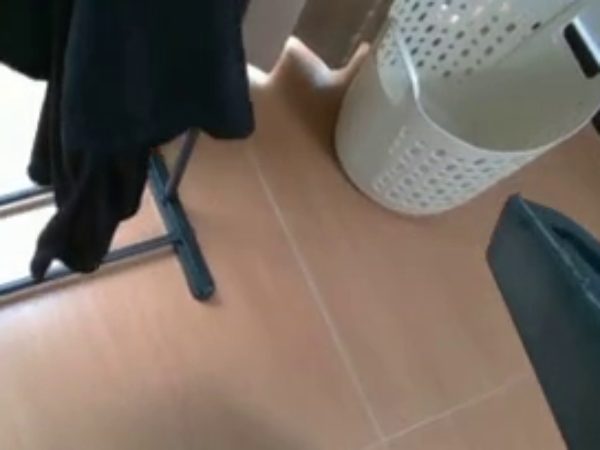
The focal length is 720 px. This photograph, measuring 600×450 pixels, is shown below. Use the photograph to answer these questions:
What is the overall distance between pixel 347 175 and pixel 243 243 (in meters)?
0.28

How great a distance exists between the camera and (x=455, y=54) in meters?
1.52

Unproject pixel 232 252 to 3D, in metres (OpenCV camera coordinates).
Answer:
(-0.132, 0.052, 1.362)

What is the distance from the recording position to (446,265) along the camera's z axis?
148.9cm

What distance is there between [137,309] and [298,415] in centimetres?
34.1

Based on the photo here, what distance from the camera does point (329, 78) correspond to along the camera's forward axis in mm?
1625

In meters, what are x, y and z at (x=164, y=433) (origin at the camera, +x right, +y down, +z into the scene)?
(-0.230, 0.352, 1.177)

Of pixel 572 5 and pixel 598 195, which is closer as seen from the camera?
pixel 572 5

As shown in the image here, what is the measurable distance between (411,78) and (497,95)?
0.43 meters

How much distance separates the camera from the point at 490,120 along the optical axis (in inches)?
61.45

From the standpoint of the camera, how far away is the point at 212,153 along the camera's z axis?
56.77 inches

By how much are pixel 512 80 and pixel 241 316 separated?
0.71 metres

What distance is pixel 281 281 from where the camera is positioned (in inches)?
53.80

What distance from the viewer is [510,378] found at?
4.654 feet

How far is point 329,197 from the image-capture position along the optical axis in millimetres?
1483

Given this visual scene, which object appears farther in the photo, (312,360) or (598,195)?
(598,195)

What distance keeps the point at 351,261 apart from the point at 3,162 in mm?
699

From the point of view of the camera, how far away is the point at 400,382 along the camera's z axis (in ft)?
4.42

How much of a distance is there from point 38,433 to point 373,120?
0.79 meters

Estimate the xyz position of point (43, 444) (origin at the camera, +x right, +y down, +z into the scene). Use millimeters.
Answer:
(-420, 360, 1109)
